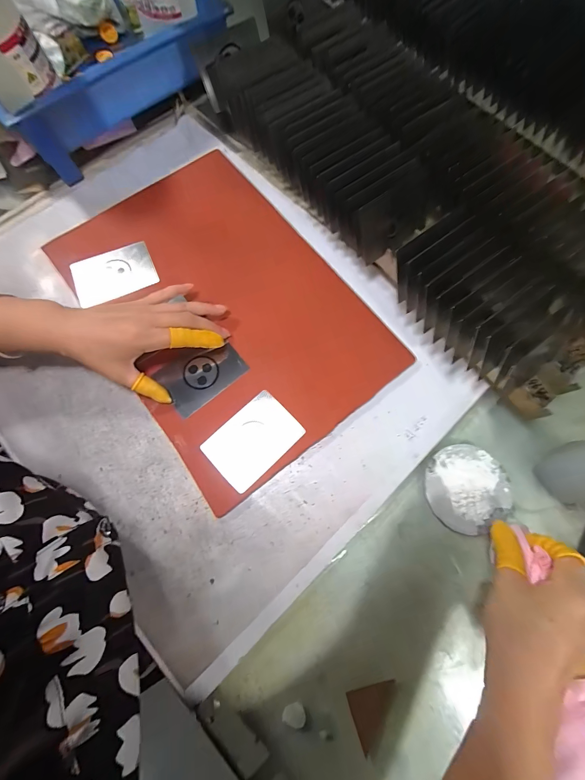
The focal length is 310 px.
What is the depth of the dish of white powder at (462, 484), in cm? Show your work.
Opposite edges: (468, 443), (468, 536)
True size ~ 9.3 cm
Size in the image = 536 - 443 = 93 px
Depth = focal length * true size / size in the image = 310 * 9.3 / 93 = 31.0 cm
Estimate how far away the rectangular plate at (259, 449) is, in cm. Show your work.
Opposite edges: (219, 473), (288, 411)
True size ~ 9.4 cm
Size in the image = sqrt((288 - 219)**2 + (473 - 411)**2) = 93 px
Depth = focal length * true size / size in the image = 310 * 9.4 / 93 = 31.3 cm
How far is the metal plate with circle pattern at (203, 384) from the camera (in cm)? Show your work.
Opposite edges: (172, 402), (237, 352)
True size ~ 8.9 cm
Size in the image = sqrt((237 - 172)**2 + (402 - 352)**2) = 82 px
Depth = focal length * true size / size in the image = 310 * 8.9 / 82 = 33.6 cm
